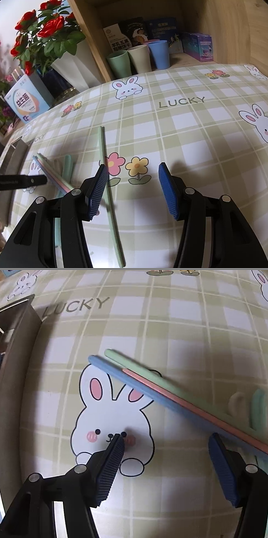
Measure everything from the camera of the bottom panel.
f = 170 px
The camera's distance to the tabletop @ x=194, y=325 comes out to 153 millimeters.
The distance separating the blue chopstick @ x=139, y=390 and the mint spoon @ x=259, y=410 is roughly 110 millimeters.
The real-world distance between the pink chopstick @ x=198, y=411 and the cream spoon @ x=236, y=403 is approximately 42 millimeters.
